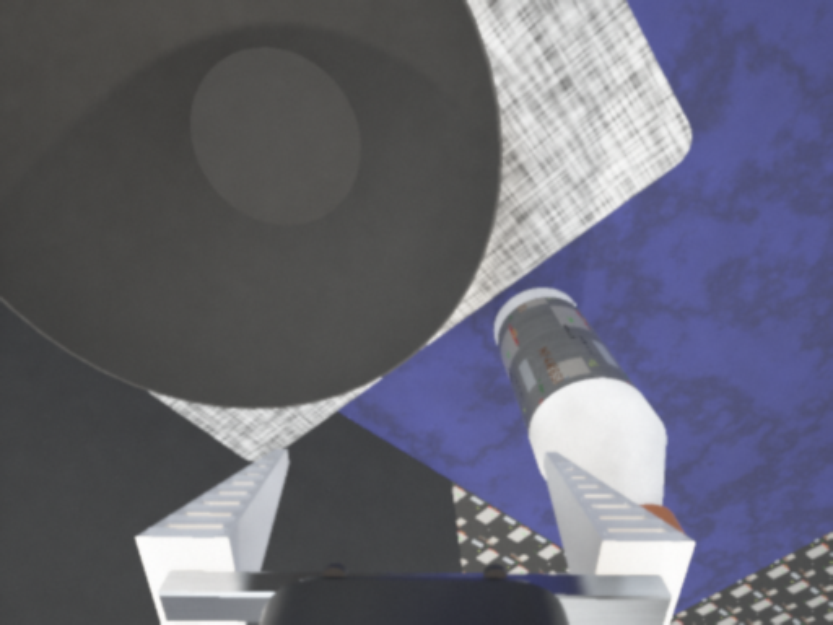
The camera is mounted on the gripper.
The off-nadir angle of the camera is 28 deg.
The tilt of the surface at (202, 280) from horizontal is 53 deg.
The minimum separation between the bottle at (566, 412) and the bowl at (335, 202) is 7.6 cm.
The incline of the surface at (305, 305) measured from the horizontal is 54 deg.
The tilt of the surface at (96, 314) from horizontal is 70 deg.
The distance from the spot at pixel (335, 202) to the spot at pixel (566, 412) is 19.4 cm.
